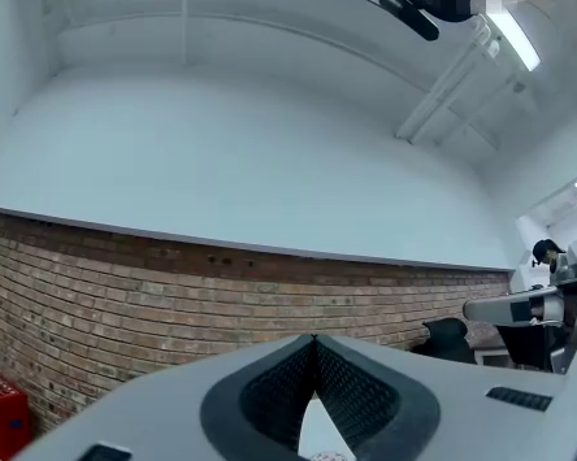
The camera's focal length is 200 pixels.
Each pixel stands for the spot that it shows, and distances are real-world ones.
Find the distance between the point at (358,111) and the point at (477,105). A rough figure will do. Spell it out. Answer: One hundred seventy-one centimetres
Find the distance between the point at (330,92) and the point at (480,124). A rough figure will do. Spell it out. Answer: Two hundred thirty-three centimetres
Find the distance between the point at (325,142) and the point at (429,261). A rough figure will do. Spell it out. Answer: One hundred twenty-one centimetres
Which is farther out, the point at (429,261) or the point at (480,124)? Answer: The point at (480,124)
What's the camera depth reading for the point at (477,105)? A rough figure will do. Spell it out. Answer: One hundred fifty-eight centimetres
